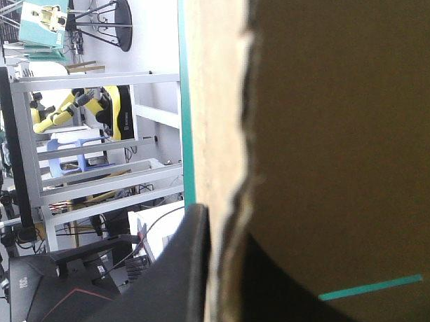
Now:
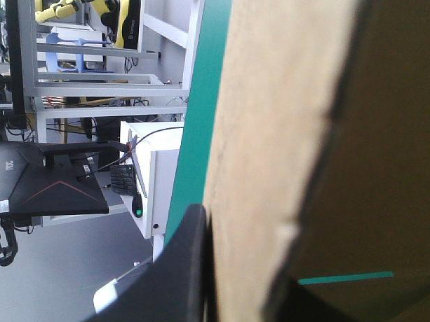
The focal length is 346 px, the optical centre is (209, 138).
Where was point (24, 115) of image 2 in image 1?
[33, 227]
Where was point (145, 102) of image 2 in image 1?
[150, 187]
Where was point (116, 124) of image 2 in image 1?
[125, 216]
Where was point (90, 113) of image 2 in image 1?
[97, 209]
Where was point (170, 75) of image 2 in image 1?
[170, 155]
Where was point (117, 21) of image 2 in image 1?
[111, 116]
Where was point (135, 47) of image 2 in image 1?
[132, 137]
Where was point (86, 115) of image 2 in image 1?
[94, 213]
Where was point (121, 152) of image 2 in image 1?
[133, 245]
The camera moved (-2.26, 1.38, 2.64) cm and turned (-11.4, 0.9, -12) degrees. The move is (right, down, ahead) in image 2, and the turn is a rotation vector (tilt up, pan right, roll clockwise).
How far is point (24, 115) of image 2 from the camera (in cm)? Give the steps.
Match in image 1: (33, 227)
Lens distortion: small
With the camera's turn undone = (33, 227) rotated by (11.4, -0.9, 12) degrees = (22, 119)
Shift in y = 119 - 115 = 4 px, too small to triangulate
Depth ≈ 182.3 cm
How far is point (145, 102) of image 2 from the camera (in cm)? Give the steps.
Match in image 1: (150, 187)
Lens distortion: small
With the camera's turn undone = (150, 187) rotated by (11.4, -0.9, 12) degrees = (143, 104)
Shift in x = 143 - 145 = -2 px, too small to triangulate
Depth ≈ 246.7 cm
